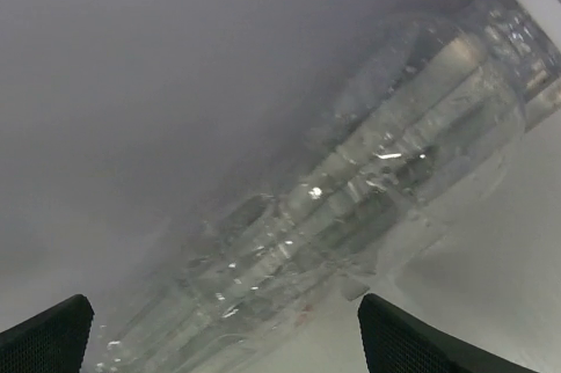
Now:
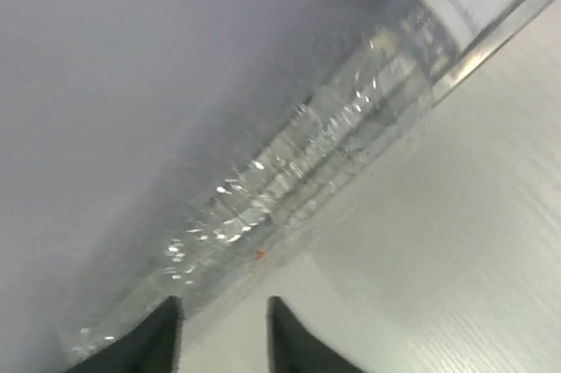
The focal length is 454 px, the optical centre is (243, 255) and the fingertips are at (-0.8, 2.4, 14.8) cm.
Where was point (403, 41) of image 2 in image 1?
[491, 50]
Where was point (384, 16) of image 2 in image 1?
[466, 21]
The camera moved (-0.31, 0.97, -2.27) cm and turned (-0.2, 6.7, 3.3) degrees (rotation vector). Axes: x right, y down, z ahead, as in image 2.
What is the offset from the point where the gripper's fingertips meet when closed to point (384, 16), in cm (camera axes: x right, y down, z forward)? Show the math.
Same point in image 1: (466, 21)
Lens distortion: too large to triangulate
Depth by eye ~ 15.7 cm
Right of the camera = (x - centre x) * depth / focal length = (384 - 243) * 15.7 / 454 = 4.9 cm
Down from the camera = (y - centre y) * depth / focal length = (16 - 255) * 15.7 / 454 = -8.3 cm
From the fingertips = (right, down, depth) - fingertips = (4.9, -8.3, 15.7) - (-0.8, 2.4, 14.8) = (5.7, -10.7, 0.9) cm
Between the fingers? no
